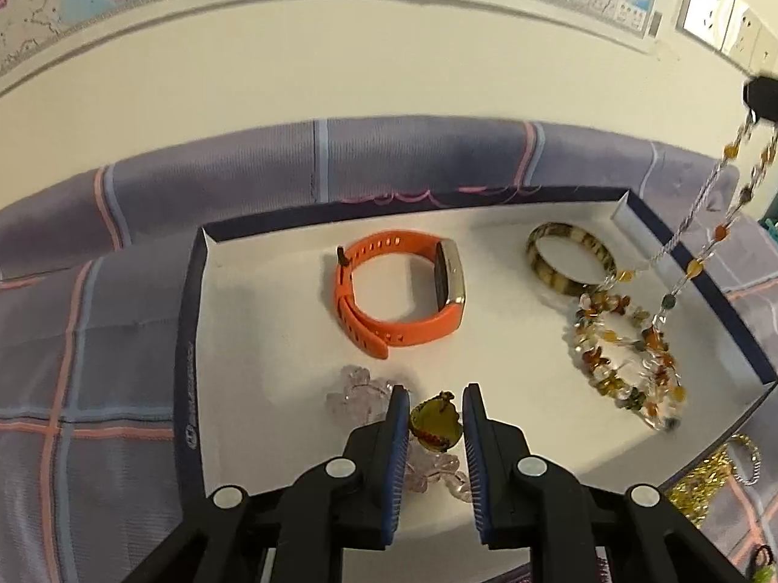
the orange watch width across: 6.2 cm
closer: the orange watch or the amber pendant: the amber pendant
